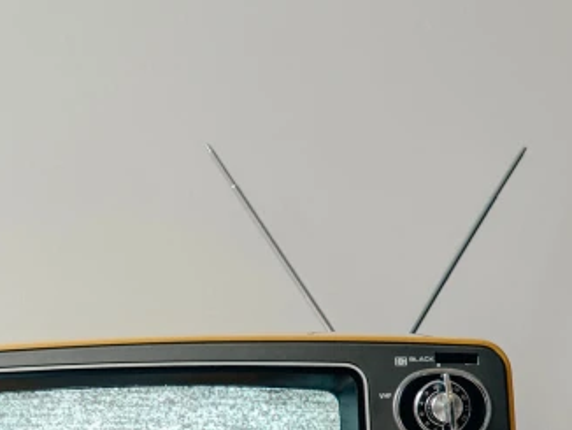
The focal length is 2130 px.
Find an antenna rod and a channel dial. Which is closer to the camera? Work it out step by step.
Antenna rod: pixel (469, 239), depth ≈ 170.0 cm
Channel dial: pixel (443, 408), depth ≈ 146.8 cm
Depths: 146.8 < 170.0
Closer to the camera: channel dial
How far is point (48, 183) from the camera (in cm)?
181.2
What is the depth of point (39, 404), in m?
1.518
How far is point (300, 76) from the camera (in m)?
1.808
